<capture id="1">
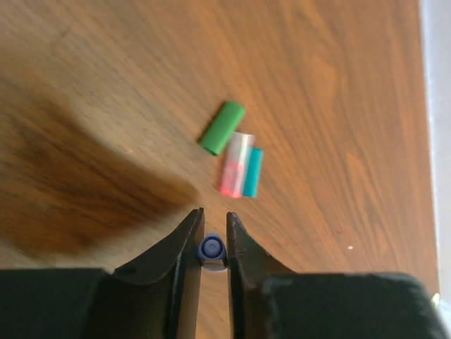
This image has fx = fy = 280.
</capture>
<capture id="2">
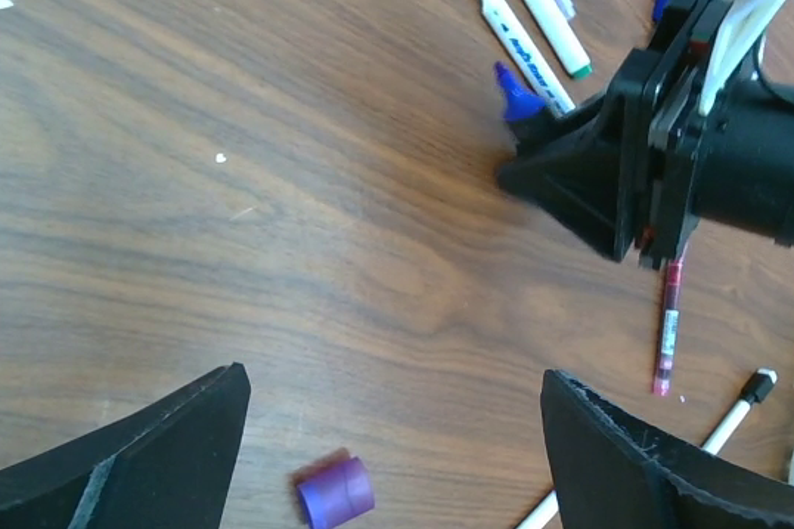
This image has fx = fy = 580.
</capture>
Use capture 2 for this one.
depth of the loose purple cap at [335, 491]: 26.0 cm
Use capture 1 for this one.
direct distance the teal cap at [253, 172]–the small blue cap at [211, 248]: 6.3 cm
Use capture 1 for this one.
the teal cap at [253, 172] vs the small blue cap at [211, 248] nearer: the small blue cap
